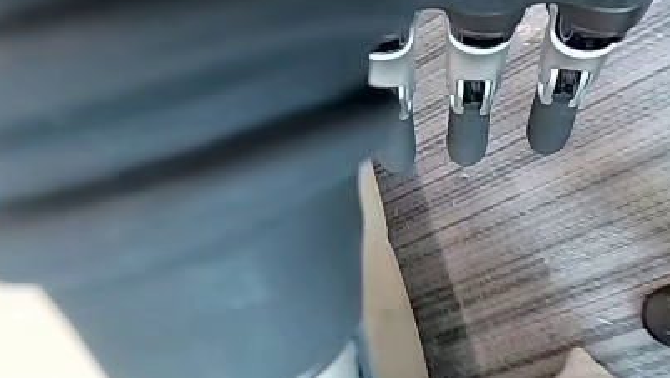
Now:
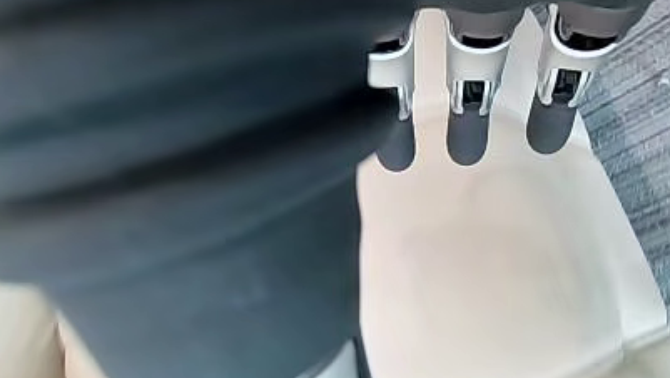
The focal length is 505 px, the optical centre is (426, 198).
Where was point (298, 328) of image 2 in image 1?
on the gripper
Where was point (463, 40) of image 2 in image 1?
on the gripper
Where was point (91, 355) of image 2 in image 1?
on the gripper
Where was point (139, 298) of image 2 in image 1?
on the gripper
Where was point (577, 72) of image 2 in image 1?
on the gripper
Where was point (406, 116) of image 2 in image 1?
on the gripper
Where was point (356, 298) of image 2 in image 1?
on the gripper
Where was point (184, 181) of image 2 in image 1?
on the gripper
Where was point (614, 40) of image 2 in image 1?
on the gripper
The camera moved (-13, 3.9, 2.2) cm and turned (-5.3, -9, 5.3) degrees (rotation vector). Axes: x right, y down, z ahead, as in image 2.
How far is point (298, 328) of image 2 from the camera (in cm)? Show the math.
In image 1: it moves with the camera, so can't triangulate
Depth ≈ 6.7 cm
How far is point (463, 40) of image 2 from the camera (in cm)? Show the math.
In image 1: it moves with the camera, so can't triangulate
Depth ≈ 14.2 cm
